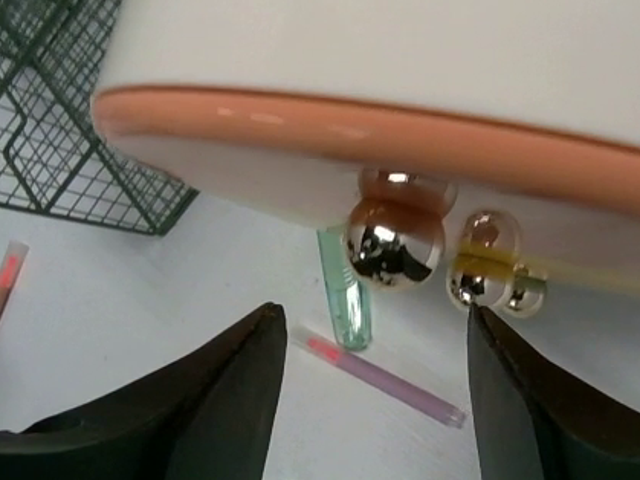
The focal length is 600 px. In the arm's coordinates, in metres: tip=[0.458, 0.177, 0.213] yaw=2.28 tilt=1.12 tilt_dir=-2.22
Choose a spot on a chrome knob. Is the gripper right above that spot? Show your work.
Chrome knob: pixel (394, 240)
Where the gripper would land: (528, 346)
Offset right in the picture ≈ 0.015 m (measured parallel to the ground, though from here the point appears left of the landing spot)
Offset up in the picture ≈ 0.015 m
Picture right, in the arm's axes = (cos(yaw), sin(yaw)) = (cos(2.28), sin(2.28)) = (-0.651, 0.759)
Picture up, in the arm's axes = (-sin(yaw), cos(yaw)) = (-0.759, -0.651)
Move = offset right * picture right + offset up * picture up = 0.015 * (-0.651, 0.759) + 0.015 * (-0.759, -0.651) = (-0.021, 0.002) m
Target = tip + move = (0.458, 0.177) + (-0.021, 0.002) = (0.437, 0.179) m
Distance to move = sqrt((-0.021)^2 + 0.002^2) = 0.021 m
Lined up (within 0.02 m)? 0.021 >= 0.02, so no
